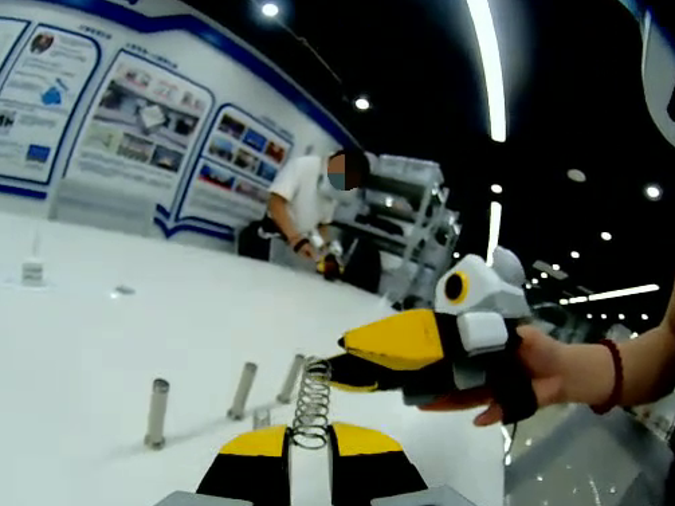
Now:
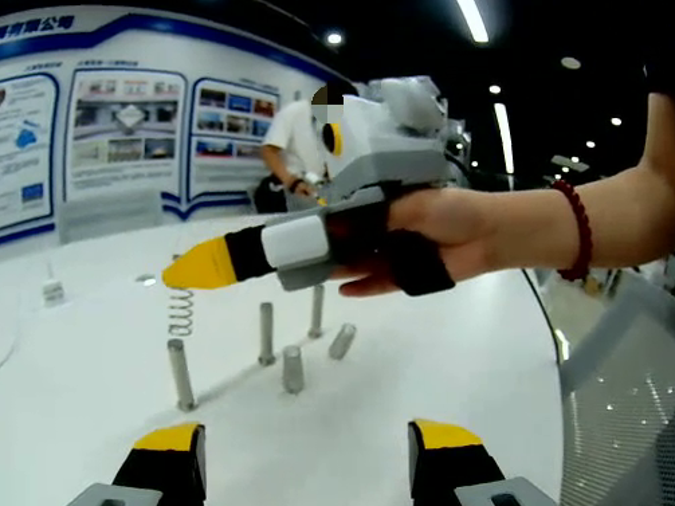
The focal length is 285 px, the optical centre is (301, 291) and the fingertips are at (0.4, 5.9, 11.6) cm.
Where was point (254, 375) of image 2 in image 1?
[221, 426]
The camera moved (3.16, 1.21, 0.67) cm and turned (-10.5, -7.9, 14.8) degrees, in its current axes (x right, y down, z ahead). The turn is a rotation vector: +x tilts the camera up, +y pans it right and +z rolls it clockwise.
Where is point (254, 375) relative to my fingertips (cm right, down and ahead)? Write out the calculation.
Same point in image 1: (221, 426)
Lens distortion: large, but it has little effect on this depth
Without the rotation = (221, 426) rotated by (10.5, 7.9, -14.8) degrees = (293, 374)
Parallax in x = 293 - 254 = 39 px
Pixels from centre = 293 - 301 = -8 px
Depth = (focal length * move right - pixels from centre * move ahead) / parallax = (285 * 3.16 - (-8) * 0.67) / 39 = (900.6 - (-5.36)) / 39 = 905.96 / 39 = 23.2 cm
Right of the camera ~ -4.0 cm
Down from the camera ~ 7.1 cm
Offset = (right, down, depth) - fingertips = (-4.0, 7.1, 23.2) - (0.4, 5.9, 11.6) = (-4.4, 1.2, 11.6) cm
Between the fingers? no
